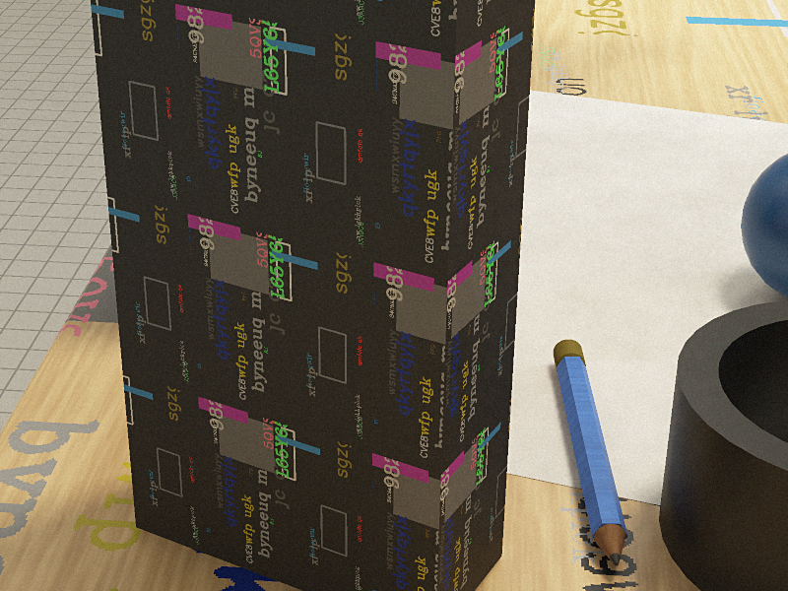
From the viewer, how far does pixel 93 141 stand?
2.835 meters

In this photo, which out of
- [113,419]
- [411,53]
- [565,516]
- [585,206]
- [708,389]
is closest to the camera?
[411,53]

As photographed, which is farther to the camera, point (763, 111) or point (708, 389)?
point (763, 111)

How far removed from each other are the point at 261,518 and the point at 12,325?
1887 millimetres

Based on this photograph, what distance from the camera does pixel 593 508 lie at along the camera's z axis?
397mm

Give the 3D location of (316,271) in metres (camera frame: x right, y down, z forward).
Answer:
(-0.018, -0.005, 0.329)

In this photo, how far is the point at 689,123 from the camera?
0.677m

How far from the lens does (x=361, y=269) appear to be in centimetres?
32.2

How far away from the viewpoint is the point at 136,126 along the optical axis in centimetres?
33.7

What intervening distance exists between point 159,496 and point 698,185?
0.312m

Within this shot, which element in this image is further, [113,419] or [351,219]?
[113,419]

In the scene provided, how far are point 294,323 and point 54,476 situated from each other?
120mm

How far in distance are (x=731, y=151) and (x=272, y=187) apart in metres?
0.371

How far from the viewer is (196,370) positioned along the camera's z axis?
1.184 feet

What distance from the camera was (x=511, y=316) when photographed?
35.2cm

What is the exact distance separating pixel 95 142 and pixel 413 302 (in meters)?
2.598

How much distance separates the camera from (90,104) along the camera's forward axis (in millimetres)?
3013

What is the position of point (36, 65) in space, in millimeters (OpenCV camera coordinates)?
(-796, -513, 3229)

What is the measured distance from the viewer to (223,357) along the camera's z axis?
354mm

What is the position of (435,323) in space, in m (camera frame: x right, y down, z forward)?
(0.009, 0.006, 0.318)

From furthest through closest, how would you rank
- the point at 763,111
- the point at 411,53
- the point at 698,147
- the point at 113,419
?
the point at 763,111, the point at 698,147, the point at 113,419, the point at 411,53

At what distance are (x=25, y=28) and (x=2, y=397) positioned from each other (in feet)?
5.573

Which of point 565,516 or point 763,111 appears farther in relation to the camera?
point 763,111
